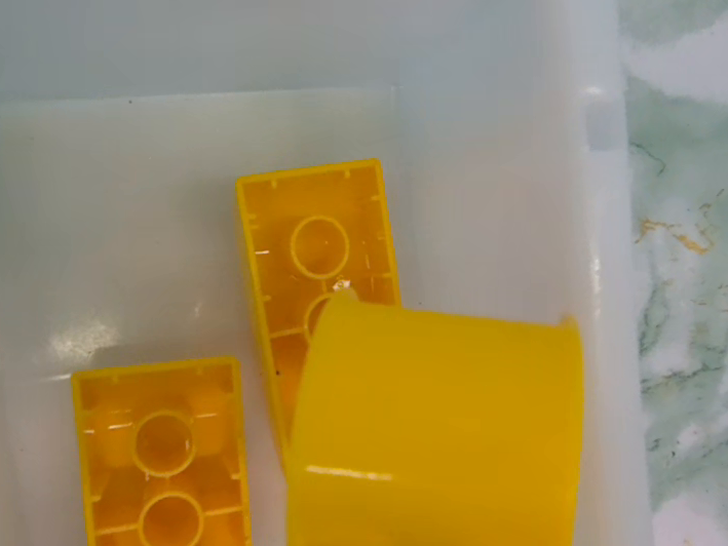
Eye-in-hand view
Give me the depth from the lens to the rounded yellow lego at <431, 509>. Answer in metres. 0.073
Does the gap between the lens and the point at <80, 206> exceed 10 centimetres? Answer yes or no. yes
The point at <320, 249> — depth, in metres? 0.151
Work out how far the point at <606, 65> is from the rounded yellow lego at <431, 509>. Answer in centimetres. 7.1
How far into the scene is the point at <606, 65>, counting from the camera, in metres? 0.108
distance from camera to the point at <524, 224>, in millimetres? 123
